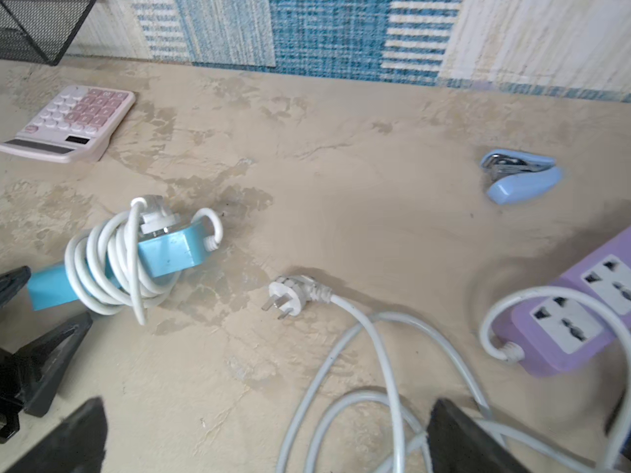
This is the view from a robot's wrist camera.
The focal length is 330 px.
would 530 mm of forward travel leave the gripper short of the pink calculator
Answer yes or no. No.
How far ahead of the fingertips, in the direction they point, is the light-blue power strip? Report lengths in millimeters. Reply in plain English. Measured along the approach axis, the fingertips are short of the light-blue power strip by 183 mm.
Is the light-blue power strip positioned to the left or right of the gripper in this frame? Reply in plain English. To grasp the light-blue power strip, the jaws have to slide left.
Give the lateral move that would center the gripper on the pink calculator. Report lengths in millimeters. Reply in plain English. The horizontal offset in the image from the tool tip to the pink calculator is 257 mm left.
